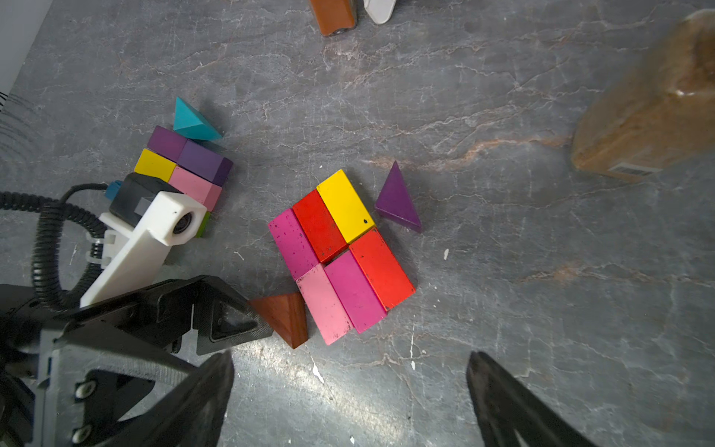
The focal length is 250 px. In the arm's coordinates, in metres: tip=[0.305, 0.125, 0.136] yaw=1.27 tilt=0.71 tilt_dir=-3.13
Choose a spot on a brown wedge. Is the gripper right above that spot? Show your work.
Brown wedge: pixel (283, 317)
Going straight down, the gripper lands at: (390, 317)
Error right in the image ≈ -0.085 m
Error up in the image ≈ 0.001 m
Image right, in the arm's axes = (cos(yaw), sin(yaw)) = (cos(1.27), sin(1.27)) = (0.296, 0.955)
Image up, in the arm's axes = (-sin(yaw), cos(yaw)) = (-0.955, 0.296)
Move = error right × image right + error up × image up = -0.085 × (0.296, 0.955) + 0.001 × (-0.955, 0.296) = (-0.026, -0.081) m
Target = tip + move = (0.305, 0.125) + (-0.026, -0.081) = (0.279, 0.044) m
Distance to move = √((-0.026)² + (-0.081)²) = 0.085 m
Lined up (within 0.02 m)? 0.085 ≥ 0.02, so no
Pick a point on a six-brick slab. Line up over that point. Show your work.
Six-brick slab: pixel (340, 255)
Going straight down, the gripper lands at: (390, 317)
Error right in the image ≈ -0.044 m
Error up in the image ≈ 0.051 m
Image right, in the arm's axes = (cos(yaw), sin(yaw)) = (cos(1.27), sin(1.27)) = (0.296, 0.955)
Image up, in the arm's axes = (-sin(yaw), cos(yaw)) = (-0.955, 0.296)
Move = error right × image right + error up × image up = -0.044 × (0.296, 0.955) + 0.051 × (-0.955, 0.296) = (-0.062, -0.027) m
Target = tip + move = (0.305, 0.125) + (-0.062, -0.027) = (0.243, 0.098) m
Distance to move = √((-0.062)² + (-0.027)²) = 0.068 m
Lined up already (within 0.02 m)? 0.068 ≥ 0.02, so no
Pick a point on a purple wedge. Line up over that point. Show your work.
Purple wedge: pixel (399, 200)
Going straight down, the gripper lands at: (390, 317)
Error right in the image ≈ 0.013 m
Error up in the image ≈ 0.089 m
Image right, in the arm's axes = (cos(yaw), sin(yaw)) = (cos(1.27), sin(1.27)) = (0.296, 0.955)
Image up, in the arm's axes = (-sin(yaw), cos(yaw)) = (-0.955, 0.296)
Move = error right × image right + error up × image up = 0.013 × (0.296, 0.955) + 0.089 × (-0.955, 0.296) = (-0.081, 0.039) m
Target = tip + move = (0.305, 0.125) + (-0.081, 0.039) = (0.224, 0.164) m
Distance to move = √((-0.081)² + 0.039²) = 0.090 m
Lined up already (within 0.02 m)? 0.090 ≥ 0.02, so no
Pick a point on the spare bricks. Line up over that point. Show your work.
Spare bricks: pixel (185, 165)
Going straight down, the gripper lands at: (390, 317)
Error right in the image ≈ -0.227 m
Error up in the image ≈ 0.147 m
Image right, in the arm's axes = (cos(yaw), sin(yaw)) = (cos(1.27), sin(1.27)) = (0.296, 0.955)
Image up, in the arm's axes = (-sin(yaw), cos(yaw)) = (-0.955, 0.296)
Move = error right × image right + error up × image up = -0.227 × (0.296, 0.955) + 0.147 × (-0.955, 0.296) = (-0.208, -0.173) m
Target = tip + move = (0.305, 0.125) + (-0.208, -0.173) = (0.097, -0.048) m
Distance to move = √((-0.208)² + (-0.173)²) = 0.271 m
Lined up already (within 0.02 m)? 0.271 ≥ 0.02, so no
